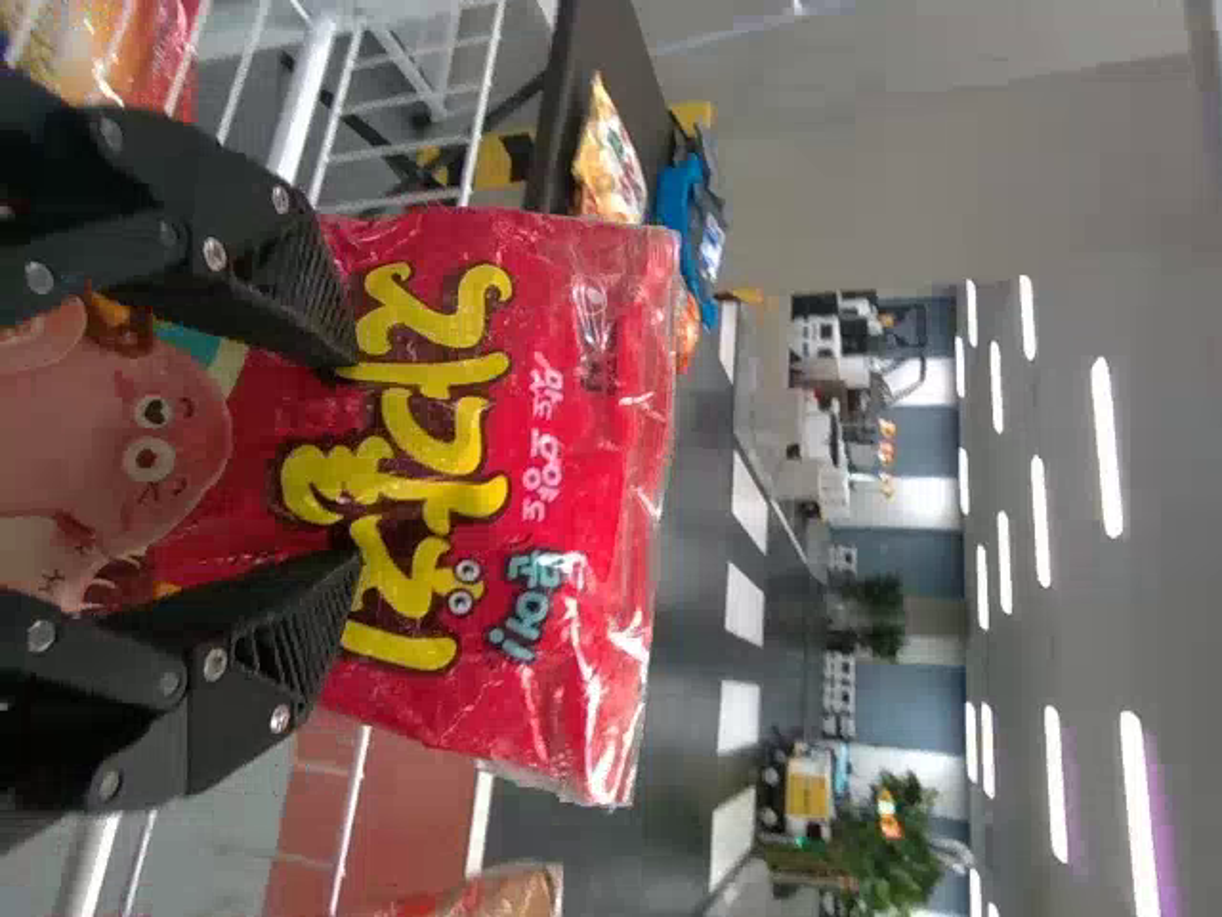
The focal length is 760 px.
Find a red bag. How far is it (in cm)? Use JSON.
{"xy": [493, 449], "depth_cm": 18.1}
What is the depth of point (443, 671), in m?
0.17
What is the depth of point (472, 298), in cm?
19.0
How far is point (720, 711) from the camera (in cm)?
558.0
